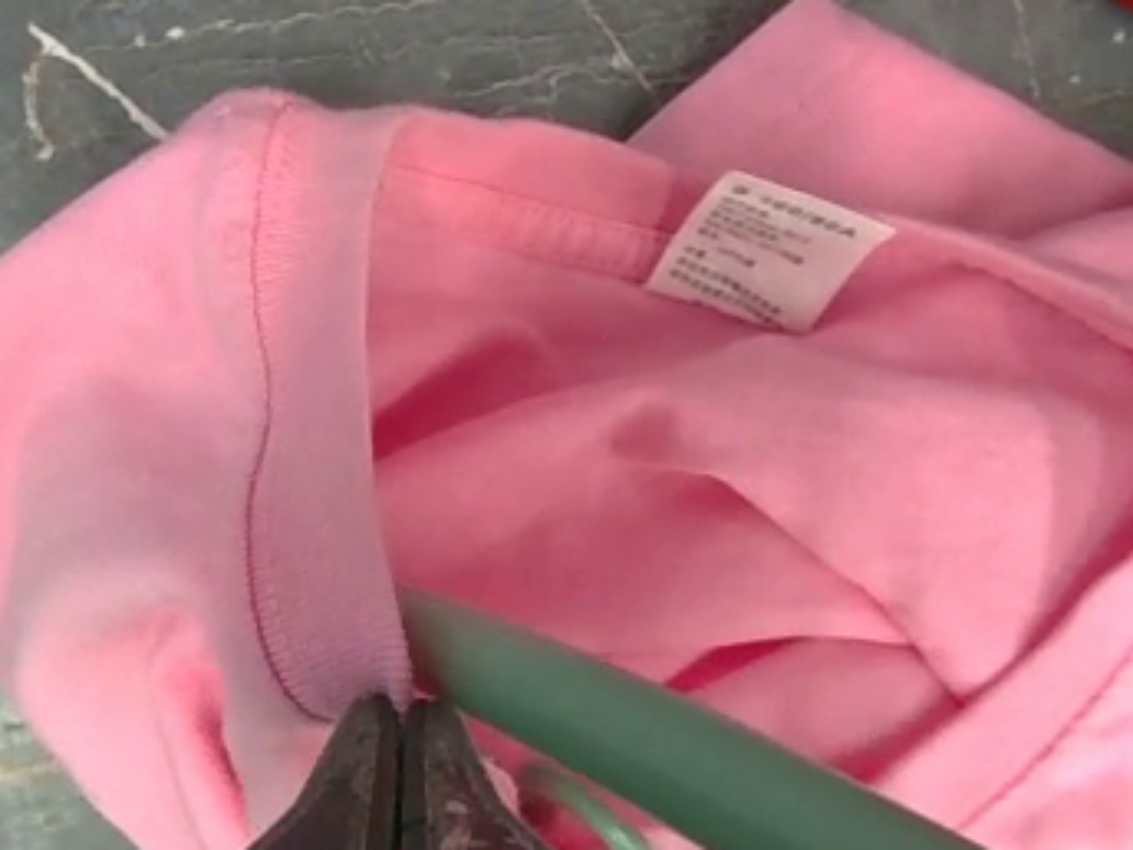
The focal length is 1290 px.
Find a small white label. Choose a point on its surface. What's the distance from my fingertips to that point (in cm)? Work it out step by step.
Where the fingertips would meet: pixel (401, 727), depth ≈ 14.9 cm
Small white label: pixel (765, 252), depth ≈ 23.4 cm
Forward = object depth - fingertip depth = 23.4 - 14.9 = 8.5 cm
Right of the fingertips ≈ 6.5 cm
Down from the fingertips ≈ -7.5 cm
Total distance = √(forward² + right² + down²) = √(8.5² + 6.5² + (-7.5)²) = 13.1 cm
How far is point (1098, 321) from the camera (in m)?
0.210
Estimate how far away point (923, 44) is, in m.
0.266
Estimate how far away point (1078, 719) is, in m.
0.216
